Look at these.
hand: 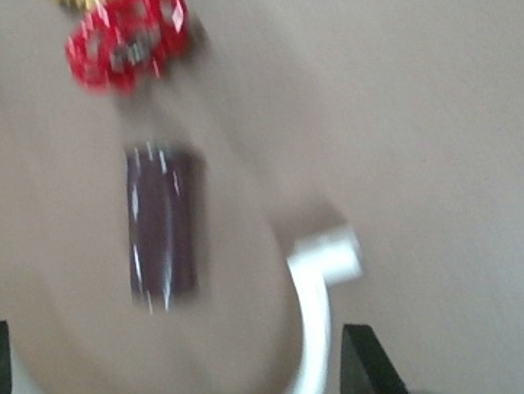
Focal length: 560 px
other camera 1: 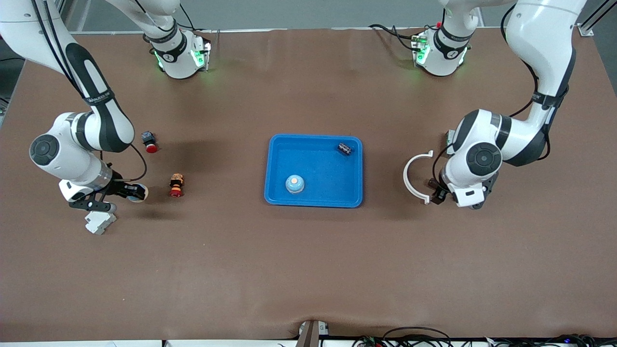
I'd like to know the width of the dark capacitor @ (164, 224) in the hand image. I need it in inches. 1.1 inches
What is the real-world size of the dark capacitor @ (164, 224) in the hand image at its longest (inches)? 2.6 inches
